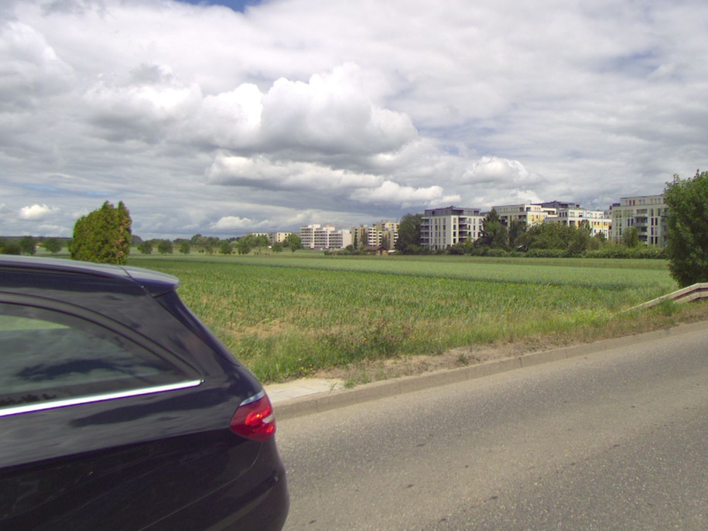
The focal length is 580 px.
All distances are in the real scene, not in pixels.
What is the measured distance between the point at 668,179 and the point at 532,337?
10.6 m

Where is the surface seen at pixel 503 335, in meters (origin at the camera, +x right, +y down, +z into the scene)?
(2.06, 0.92, 7.94)

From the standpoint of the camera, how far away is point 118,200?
22.3m

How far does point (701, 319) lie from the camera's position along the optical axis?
33.8 feet

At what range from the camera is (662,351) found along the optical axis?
794 cm

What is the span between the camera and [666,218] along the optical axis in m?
15.7

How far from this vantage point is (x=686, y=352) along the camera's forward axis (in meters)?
7.88

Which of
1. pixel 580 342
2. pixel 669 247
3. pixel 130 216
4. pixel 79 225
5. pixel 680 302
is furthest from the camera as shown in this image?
pixel 79 225

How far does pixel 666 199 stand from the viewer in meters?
15.5

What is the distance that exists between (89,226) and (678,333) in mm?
21993

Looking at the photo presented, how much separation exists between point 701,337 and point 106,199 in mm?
19377

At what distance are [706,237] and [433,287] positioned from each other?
22519 millimetres

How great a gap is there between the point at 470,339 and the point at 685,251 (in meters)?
9.72

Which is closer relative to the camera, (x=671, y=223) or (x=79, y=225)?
(x=671, y=223)

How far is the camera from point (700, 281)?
14868 mm

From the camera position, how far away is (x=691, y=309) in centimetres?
1080

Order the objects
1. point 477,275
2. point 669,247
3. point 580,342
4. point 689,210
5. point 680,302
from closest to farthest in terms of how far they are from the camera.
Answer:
point 580,342
point 680,302
point 689,210
point 669,247
point 477,275

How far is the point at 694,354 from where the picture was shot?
7789 millimetres

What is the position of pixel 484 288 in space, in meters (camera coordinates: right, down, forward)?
(7.75, 1.32, 34.37)

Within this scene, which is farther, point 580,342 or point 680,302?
point 680,302

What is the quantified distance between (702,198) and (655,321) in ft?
21.7

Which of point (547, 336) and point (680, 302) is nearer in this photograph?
point (547, 336)

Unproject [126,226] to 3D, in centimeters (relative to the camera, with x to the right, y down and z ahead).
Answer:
(-854, -141, 2230)
